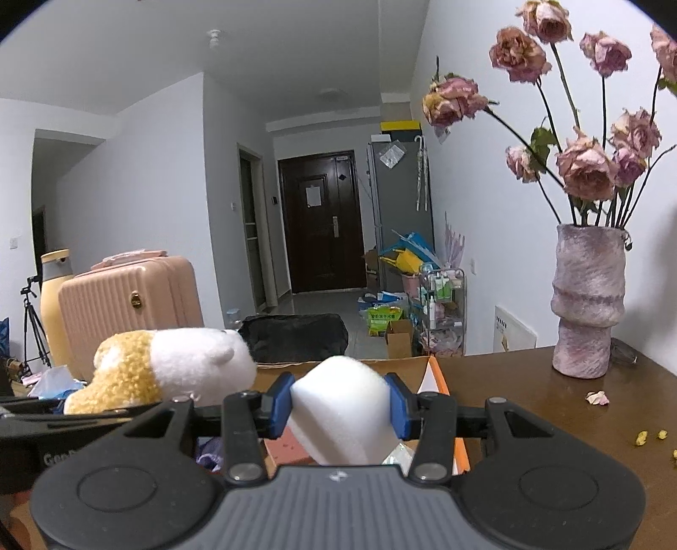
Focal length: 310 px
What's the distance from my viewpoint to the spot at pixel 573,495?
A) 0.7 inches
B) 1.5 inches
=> B
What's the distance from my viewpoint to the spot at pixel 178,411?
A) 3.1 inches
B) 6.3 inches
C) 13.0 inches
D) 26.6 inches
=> A
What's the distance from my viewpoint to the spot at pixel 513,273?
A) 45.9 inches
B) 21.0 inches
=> A
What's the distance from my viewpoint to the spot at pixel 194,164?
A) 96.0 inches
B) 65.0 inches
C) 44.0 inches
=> A
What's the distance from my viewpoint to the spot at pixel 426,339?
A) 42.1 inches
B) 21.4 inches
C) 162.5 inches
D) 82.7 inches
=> D
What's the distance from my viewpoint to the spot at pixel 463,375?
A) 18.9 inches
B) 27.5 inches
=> A
